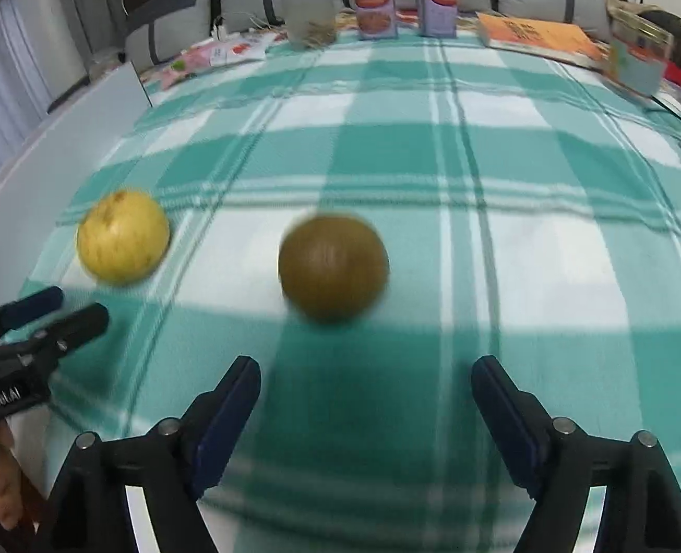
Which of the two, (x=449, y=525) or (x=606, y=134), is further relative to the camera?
(x=606, y=134)

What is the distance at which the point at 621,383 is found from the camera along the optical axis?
9.9 cm

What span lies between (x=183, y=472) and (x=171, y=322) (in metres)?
0.12

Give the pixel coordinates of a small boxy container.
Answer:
[638, 54]

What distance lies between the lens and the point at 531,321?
128 millimetres

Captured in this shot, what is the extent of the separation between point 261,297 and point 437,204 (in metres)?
0.11

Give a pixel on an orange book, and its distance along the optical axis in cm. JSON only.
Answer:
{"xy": [542, 38], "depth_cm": 31.6}

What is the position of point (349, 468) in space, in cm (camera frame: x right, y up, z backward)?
(0.2, -7.5, -10.9)

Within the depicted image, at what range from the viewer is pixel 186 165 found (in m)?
0.26

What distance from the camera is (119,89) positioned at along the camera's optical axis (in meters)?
0.34

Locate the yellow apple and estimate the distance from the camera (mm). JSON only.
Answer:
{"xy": [123, 238], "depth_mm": 159}

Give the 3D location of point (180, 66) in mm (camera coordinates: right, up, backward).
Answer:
(-300, 378, -439)

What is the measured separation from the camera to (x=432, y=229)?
169mm

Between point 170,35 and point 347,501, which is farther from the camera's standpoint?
point 170,35

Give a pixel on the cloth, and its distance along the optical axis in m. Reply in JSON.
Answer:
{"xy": [542, 177], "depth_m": 0.178}

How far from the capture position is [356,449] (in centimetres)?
11.3

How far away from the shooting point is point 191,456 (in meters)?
0.06

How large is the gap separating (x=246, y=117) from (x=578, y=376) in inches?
13.49

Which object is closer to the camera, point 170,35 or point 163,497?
point 163,497

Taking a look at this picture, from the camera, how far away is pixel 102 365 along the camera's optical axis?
6.07 inches

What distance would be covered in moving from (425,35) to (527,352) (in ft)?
1.64
